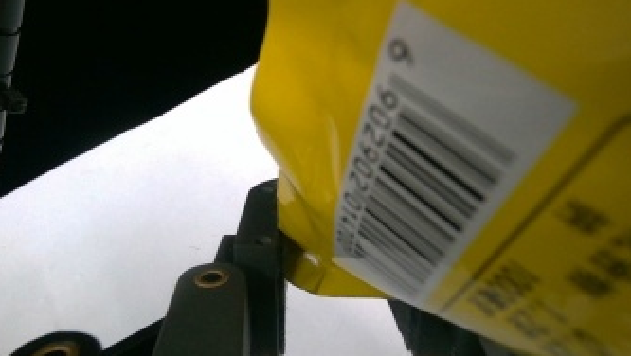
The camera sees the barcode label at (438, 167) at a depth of 50 mm.
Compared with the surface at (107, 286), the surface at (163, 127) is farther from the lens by 126 mm.
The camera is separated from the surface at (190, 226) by 297 mm.
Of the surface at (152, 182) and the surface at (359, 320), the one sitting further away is the surface at (152, 182).
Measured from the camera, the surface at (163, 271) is 271 mm away.
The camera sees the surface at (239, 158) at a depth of 344 mm.
